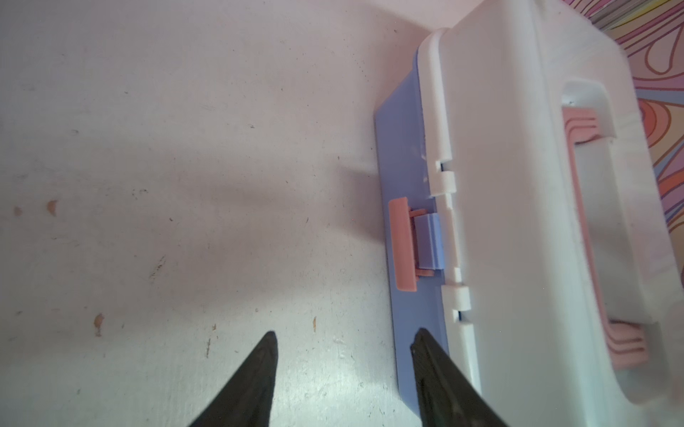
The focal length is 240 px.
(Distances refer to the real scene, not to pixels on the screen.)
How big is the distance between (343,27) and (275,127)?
124 mm

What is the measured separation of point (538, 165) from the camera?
4.26 inches

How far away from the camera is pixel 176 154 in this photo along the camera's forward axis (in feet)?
0.511

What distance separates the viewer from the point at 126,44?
15.4cm

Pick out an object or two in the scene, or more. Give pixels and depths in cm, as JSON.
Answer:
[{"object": "desk", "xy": [166, 166], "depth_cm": 15.3}, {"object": "pink latch", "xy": [403, 244], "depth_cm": 13.9}]

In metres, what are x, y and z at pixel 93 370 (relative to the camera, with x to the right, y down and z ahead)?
(-0.132, 0.079, 0.124)

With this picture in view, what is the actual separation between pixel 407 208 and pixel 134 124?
0.574 ft

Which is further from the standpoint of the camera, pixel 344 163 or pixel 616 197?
pixel 344 163

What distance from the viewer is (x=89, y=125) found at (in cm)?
14.0

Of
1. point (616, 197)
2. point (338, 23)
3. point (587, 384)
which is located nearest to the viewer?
point (587, 384)

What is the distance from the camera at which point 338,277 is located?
18.9 centimetres

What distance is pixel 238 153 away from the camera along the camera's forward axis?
6.78 inches

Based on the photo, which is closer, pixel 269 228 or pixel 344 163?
pixel 269 228

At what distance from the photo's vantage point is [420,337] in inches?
3.46

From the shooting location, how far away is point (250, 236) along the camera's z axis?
0.167 meters

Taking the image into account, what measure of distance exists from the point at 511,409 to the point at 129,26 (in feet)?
0.985

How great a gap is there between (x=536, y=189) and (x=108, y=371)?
0.758 ft

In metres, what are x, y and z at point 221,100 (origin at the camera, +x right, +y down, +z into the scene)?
(-0.090, -0.074, 0.173)
